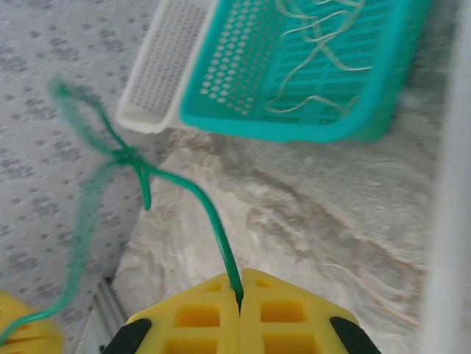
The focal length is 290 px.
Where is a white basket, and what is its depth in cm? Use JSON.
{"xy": [160, 74], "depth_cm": 60.7}
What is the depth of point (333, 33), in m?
0.358
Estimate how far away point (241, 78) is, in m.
0.407
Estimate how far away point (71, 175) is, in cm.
57.1
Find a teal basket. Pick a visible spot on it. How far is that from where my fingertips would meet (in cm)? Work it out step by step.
Where the fingertips would meet: pixel (239, 286), depth ≈ 9.3 cm
Teal basket: pixel (251, 88), depth ≈ 41.7 cm
Forward = object depth − fingertip depth = 41.7 − 9.3 = 32.4 cm
Right of the fingertips ≈ 2.0 cm
Down from the fingertips ≈ -16.4 cm
Distance = √(forward² + right² + down²) = √(32.4² + 2.0² + (-16.4)²) = 36.4 cm
